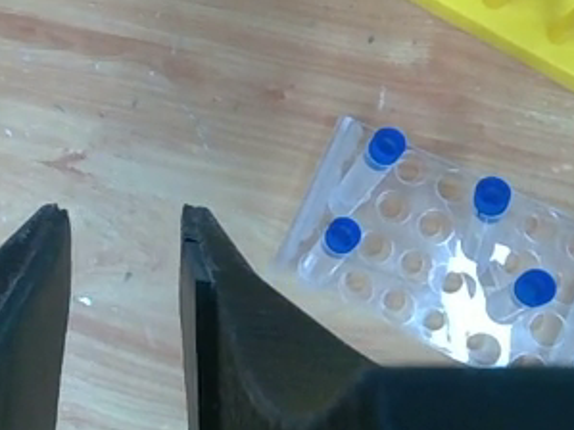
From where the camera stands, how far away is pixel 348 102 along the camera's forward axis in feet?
1.333

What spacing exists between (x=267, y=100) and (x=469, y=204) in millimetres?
105

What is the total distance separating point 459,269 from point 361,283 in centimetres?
4.4

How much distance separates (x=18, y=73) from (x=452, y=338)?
251 mm

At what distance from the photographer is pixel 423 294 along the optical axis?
0.398m

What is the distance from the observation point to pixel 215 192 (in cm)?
41.0

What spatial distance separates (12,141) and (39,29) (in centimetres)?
6.1

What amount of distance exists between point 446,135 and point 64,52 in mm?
196

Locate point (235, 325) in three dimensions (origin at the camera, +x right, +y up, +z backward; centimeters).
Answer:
(-0.6, -1.2, -9.2)

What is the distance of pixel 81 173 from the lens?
0.415 meters

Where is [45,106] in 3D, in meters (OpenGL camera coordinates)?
(-0.126, 0.056, -0.416)

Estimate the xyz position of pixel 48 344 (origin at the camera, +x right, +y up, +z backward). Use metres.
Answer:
(-0.034, -0.019, -0.118)

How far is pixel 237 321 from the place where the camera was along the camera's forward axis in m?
0.094

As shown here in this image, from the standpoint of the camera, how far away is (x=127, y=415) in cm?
41.3

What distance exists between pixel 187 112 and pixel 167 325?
106 mm

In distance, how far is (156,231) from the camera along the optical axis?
412 mm

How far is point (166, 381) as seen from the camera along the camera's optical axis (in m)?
0.412

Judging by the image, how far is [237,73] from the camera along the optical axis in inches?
16.12
